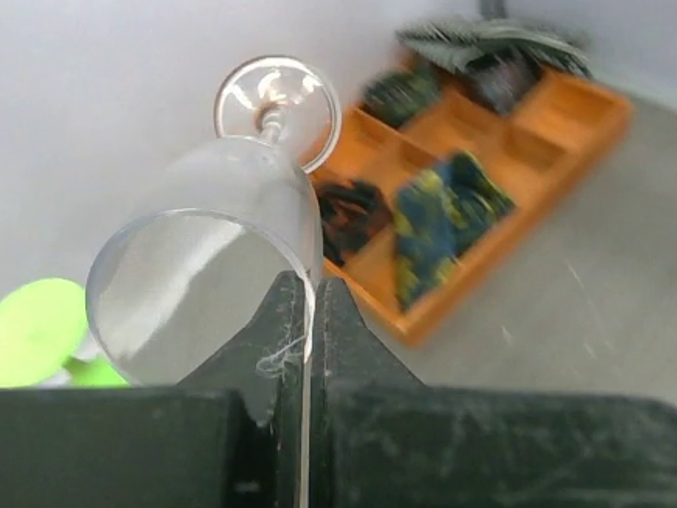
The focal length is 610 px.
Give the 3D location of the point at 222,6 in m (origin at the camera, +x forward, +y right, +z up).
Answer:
(0.576, -0.113, 0.241)

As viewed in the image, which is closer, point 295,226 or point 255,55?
point 295,226

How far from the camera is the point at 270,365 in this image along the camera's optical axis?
0.296 ft

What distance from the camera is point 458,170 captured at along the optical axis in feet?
2.01

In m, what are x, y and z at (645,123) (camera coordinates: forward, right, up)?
(0.671, 0.337, 0.144)

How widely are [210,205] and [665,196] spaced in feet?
1.94

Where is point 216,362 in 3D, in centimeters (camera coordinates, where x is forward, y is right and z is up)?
(9.1, -1.8, -1.6)

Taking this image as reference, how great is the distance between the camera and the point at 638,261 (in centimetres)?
58.4

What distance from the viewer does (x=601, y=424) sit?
35mm

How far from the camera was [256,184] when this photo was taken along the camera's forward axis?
16.7cm

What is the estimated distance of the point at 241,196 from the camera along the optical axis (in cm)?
15.6

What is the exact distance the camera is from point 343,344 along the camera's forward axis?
0.10m

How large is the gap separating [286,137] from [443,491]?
309mm

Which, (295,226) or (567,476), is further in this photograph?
(295,226)

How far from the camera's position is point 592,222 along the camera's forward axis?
24.39 inches

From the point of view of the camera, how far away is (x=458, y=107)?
715 millimetres

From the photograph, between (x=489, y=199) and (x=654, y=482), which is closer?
(x=654, y=482)

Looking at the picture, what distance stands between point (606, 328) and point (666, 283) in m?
0.07

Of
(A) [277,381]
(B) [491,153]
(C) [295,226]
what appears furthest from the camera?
(B) [491,153]

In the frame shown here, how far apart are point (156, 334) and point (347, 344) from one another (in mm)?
82

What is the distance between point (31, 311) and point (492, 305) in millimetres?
408

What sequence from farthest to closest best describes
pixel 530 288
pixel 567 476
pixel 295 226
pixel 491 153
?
pixel 491 153
pixel 530 288
pixel 295 226
pixel 567 476

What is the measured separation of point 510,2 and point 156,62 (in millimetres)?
507
